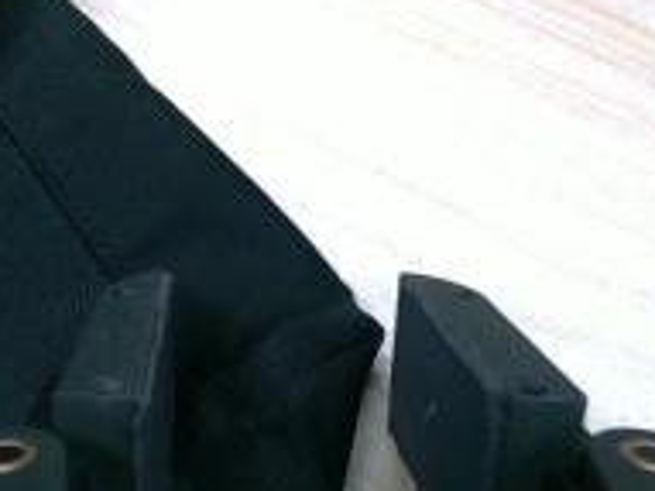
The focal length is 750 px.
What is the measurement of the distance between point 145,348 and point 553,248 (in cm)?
7.7

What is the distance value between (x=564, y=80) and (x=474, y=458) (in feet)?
0.30

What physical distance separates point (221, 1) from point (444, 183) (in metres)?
0.06

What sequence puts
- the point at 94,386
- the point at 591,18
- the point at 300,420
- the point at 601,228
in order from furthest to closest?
the point at 591,18 > the point at 601,228 > the point at 300,420 > the point at 94,386

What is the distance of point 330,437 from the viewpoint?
0.09m

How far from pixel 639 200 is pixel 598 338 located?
0.03m

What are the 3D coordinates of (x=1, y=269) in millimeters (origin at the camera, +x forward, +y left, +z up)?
(96, 44, -3)

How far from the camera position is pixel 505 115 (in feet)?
0.46

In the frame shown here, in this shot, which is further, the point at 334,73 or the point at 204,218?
the point at 334,73

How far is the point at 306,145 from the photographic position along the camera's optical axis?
13.2cm

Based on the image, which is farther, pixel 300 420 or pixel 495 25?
pixel 495 25

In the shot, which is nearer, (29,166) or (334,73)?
(29,166)

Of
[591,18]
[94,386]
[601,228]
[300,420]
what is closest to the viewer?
[94,386]

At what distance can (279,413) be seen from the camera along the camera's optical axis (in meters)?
0.09

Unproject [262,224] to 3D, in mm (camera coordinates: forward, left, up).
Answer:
(105, 9, 3)

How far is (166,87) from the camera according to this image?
13.4cm

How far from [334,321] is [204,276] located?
0.02m

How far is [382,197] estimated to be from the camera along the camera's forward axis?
129mm

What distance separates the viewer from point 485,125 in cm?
13.8

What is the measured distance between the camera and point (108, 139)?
0.360ft

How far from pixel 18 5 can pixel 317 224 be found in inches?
2.52

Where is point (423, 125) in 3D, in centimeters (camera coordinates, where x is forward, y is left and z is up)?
(13.7, -1.6, 2.1)

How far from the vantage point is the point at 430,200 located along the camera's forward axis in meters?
0.13
